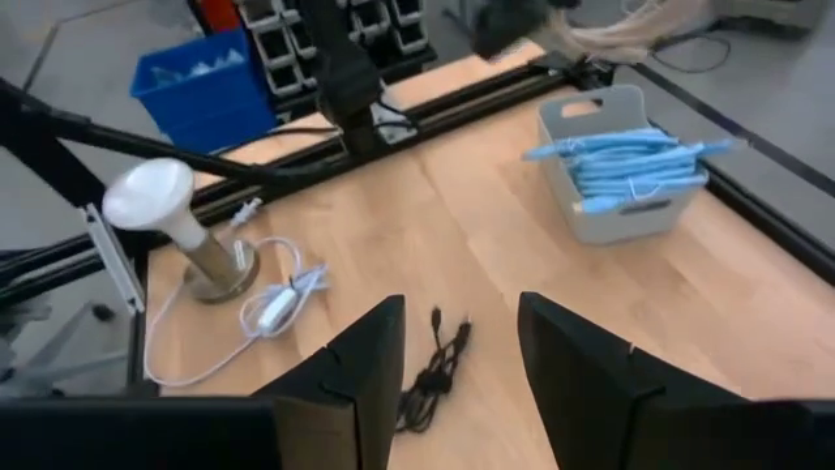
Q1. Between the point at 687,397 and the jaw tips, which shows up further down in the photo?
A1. the point at 687,397

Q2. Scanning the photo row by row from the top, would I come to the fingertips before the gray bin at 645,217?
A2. no

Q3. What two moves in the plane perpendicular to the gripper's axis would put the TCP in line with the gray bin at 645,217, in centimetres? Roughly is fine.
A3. 24 cm right / 9 cm down

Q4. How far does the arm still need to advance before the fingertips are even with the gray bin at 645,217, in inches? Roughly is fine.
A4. roughly 13 in

